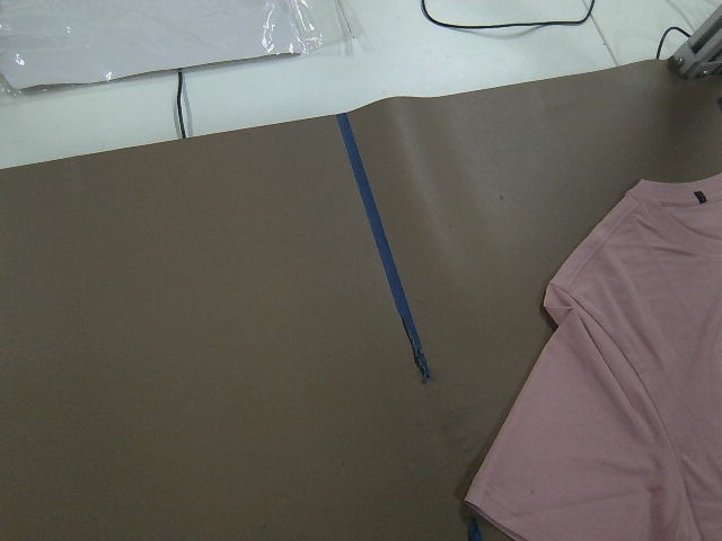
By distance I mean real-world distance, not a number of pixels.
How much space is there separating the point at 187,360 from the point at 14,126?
351 millimetres

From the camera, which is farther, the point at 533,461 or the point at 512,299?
the point at 512,299

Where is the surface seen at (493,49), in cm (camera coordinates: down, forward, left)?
(-28.5, 66.6, -16.7)

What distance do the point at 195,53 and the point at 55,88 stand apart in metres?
0.154

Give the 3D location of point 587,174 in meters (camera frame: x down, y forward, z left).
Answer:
(-0.094, 0.497, -0.213)

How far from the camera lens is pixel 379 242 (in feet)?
1.467

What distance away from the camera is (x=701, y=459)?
415mm

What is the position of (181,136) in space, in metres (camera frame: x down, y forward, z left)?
(-0.147, 0.565, 0.194)

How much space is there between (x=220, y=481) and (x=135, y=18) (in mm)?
529

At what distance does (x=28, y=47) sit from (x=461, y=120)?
1.578 feet

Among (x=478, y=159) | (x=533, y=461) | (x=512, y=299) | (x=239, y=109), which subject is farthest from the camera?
(x=239, y=109)

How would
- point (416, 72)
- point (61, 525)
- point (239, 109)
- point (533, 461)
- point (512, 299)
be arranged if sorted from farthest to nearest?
point (416, 72), point (239, 109), point (512, 299), point (533, 461), point (61, 525)

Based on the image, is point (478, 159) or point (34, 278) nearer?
point (34, 278)

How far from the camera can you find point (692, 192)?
19.83 inches

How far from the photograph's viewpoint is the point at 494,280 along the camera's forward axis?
448 millimetres

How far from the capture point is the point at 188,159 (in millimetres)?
453

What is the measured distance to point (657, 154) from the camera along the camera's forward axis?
514 mm

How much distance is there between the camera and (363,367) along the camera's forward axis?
1.345 ft

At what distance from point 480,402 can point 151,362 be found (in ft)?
0.830

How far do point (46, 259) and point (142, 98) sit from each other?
0.246 m

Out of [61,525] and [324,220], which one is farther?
[324,220]

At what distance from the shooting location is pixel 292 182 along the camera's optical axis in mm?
457

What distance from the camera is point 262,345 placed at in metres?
0.407
